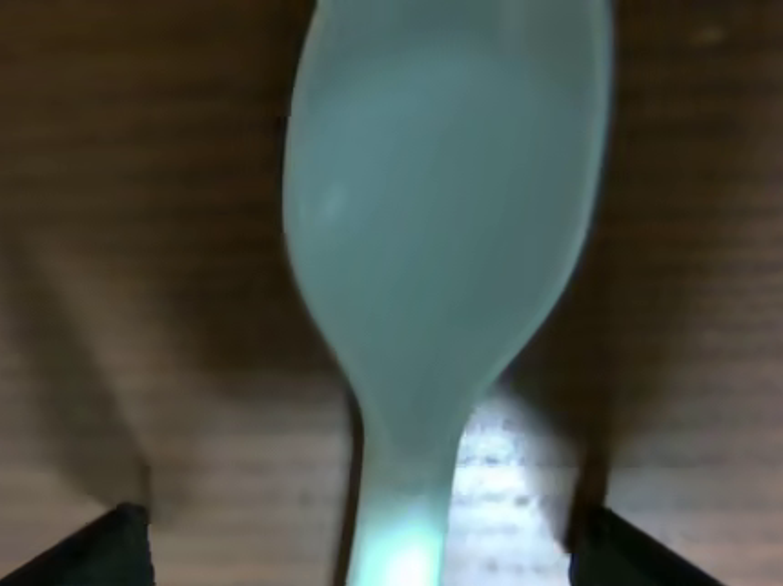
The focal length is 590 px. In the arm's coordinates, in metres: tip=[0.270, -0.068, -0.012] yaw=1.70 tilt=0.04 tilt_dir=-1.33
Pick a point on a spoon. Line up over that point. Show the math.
Spoon: at (448, 117)
Spot straight below the gripper: (346, 536)
Error right in the picture ≈ 0.010 m
Error up in the picture ≈ 0.064 m
Picture right, in the arm's axes = (cos(yaw), sin(yaw)) = (cos(1.70), sin(1.70)) = (-0.129, 0.992)
Picture up, in the arm's axes = (-sin(yaw), cos(yaw)) = (-0.992, -0.129)
Move = error right × picture right + error up × picture up = 0.010 × (-0.129, 0.992) + 0.064 × (-0.992, -0.129) = (-0.065, 0.002) m
Target = tip + move = (0.270, -0.068) + (-0.065, 0.002) = (0.205, -0.066) m
Length of the move = √((-0.065)² + 0.002²) = 0.065 m
Lined up already (within 0.02 m)? 0.065 ≥ 0.02, so no
